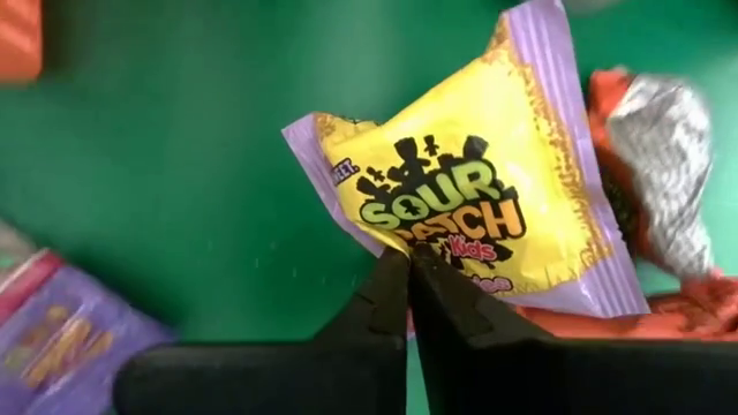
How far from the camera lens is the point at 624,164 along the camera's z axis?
10.3cm

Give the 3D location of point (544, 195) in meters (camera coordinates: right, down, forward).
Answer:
(0.042, -0.003, 0.087)

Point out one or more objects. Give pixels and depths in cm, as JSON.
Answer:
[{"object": "yellow candy packet", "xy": [468, 208], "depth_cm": 8.9}]

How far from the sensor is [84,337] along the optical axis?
0.09 m

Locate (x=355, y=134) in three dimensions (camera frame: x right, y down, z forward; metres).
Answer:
(-0.003, -0.018, 0.091)

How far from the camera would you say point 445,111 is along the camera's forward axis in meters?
0.08

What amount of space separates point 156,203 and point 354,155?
2.07 inches

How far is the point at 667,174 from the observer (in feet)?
0.33

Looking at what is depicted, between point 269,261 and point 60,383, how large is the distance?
54mm

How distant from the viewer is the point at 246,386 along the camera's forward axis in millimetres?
36

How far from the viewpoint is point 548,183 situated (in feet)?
0.29

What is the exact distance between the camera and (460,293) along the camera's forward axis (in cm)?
7.5

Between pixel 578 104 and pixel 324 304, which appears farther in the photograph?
pixel 324 304

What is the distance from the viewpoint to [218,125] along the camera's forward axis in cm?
9.7

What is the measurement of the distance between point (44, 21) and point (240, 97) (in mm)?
47
